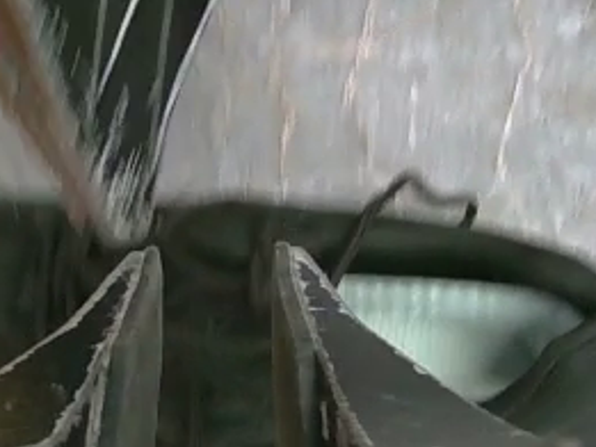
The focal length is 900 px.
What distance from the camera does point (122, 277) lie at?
130 mm

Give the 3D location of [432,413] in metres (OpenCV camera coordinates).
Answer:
(0.012, 0.018, 0.086)

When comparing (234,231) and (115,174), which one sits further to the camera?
(234,231)

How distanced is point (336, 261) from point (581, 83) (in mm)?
188

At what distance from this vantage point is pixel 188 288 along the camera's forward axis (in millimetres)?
262

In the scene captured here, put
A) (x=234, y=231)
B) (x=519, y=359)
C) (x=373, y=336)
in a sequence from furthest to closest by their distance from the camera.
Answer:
(x=519, y=359) → (x=234, y=231) → (x=373, y=336)

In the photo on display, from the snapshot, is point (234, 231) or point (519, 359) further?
point (519, 359)

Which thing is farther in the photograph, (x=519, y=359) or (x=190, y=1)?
(x=519, y=359)

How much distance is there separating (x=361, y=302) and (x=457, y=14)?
0.17 m

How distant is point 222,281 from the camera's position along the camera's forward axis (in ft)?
0.85

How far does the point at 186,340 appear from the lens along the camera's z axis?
0.868ft

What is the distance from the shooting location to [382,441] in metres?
0.08

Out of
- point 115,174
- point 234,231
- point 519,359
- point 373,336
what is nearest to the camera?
point 373,336

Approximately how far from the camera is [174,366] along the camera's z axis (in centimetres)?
27.0

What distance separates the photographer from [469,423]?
8.4 cm

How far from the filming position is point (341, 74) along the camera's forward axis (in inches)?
15.90

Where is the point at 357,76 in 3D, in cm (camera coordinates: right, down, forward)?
(2.6, -6.7, 40.3)

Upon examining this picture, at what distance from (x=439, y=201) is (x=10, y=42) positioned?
0.785 feet

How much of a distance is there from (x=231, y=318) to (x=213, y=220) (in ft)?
0.10

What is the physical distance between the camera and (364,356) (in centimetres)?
10.1

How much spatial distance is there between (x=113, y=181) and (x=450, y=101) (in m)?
0.23

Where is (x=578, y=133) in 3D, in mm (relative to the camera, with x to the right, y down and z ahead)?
(120, -39, 392)

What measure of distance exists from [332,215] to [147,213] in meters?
0.08
